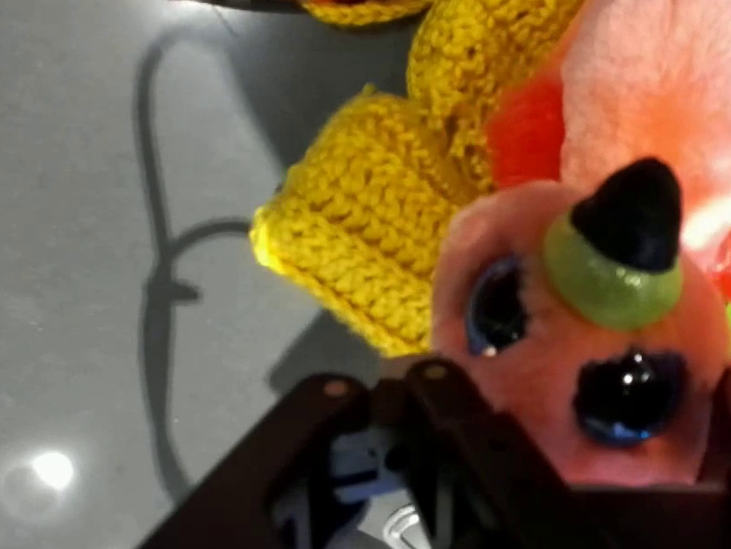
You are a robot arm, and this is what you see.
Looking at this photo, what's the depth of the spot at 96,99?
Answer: Around 278 millimetres.
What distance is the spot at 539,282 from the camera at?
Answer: About 126 millimetres.
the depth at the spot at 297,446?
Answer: It's 102 millimetres away.
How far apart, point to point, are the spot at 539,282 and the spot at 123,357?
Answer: approx 230 millimetres
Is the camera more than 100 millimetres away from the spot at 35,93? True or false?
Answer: true
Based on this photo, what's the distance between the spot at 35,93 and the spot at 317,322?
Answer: It's about 146 millimetres.
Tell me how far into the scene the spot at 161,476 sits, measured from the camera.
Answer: The camera is 316 millimetres from the spot at 161,476.
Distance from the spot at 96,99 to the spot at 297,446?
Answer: Roughly 224 millimetres.
